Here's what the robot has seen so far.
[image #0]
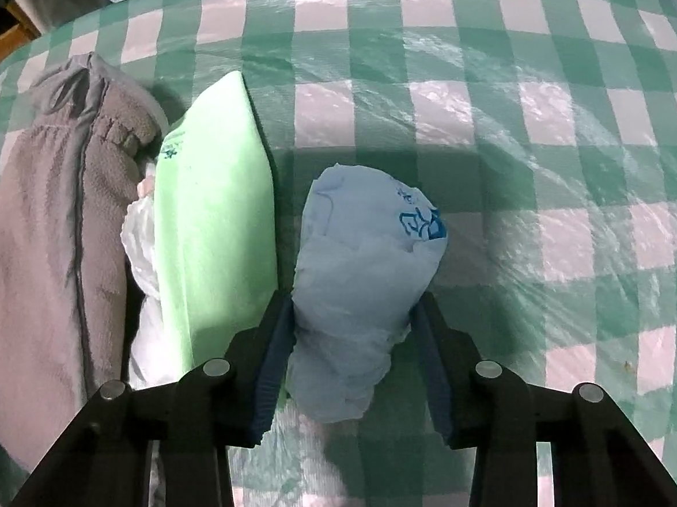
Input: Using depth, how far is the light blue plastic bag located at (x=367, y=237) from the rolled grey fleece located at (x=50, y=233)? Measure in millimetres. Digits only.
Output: 132
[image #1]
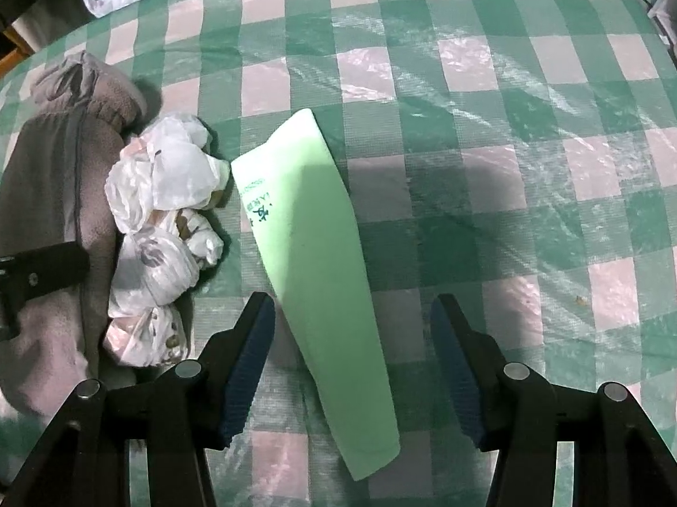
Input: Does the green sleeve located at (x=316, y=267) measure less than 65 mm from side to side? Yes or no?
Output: Yes
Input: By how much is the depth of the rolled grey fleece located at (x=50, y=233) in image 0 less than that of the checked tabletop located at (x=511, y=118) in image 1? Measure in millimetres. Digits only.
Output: 64
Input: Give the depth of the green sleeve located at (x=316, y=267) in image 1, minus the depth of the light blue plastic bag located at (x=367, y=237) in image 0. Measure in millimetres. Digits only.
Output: 55
